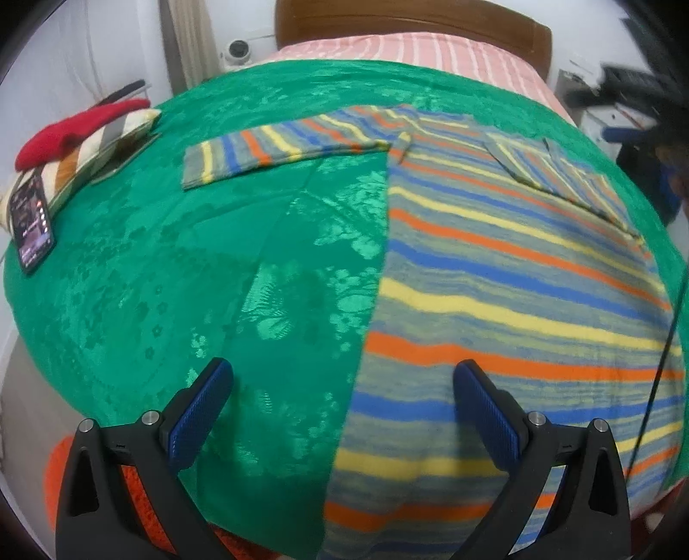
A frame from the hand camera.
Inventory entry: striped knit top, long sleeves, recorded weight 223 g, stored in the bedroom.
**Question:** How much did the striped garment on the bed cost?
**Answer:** The photo doesn't show what the garment cost.

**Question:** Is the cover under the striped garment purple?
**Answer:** No, it's green.

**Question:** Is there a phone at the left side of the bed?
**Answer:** Yes, there is.

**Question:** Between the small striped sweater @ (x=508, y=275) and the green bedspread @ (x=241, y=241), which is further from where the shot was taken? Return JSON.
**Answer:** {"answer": "green bedspread"}

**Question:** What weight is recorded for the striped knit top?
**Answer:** 223 g

